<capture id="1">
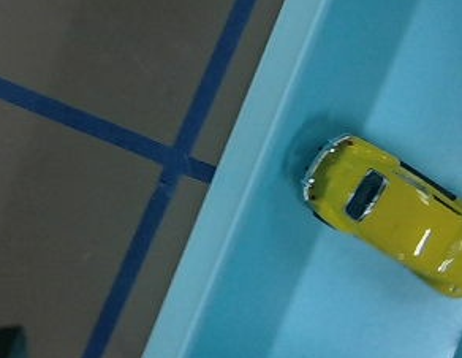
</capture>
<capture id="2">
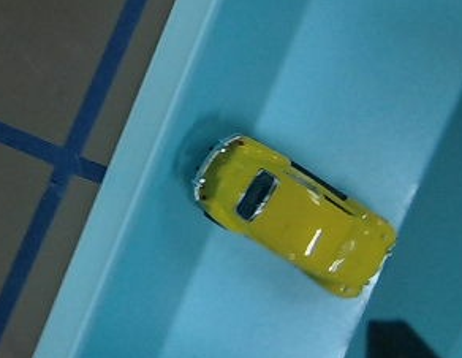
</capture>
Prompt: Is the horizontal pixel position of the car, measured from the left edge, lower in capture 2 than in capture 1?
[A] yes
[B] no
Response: A

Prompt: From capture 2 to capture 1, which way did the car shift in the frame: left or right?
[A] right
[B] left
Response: A

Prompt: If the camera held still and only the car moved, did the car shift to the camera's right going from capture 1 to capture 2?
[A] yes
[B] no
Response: B

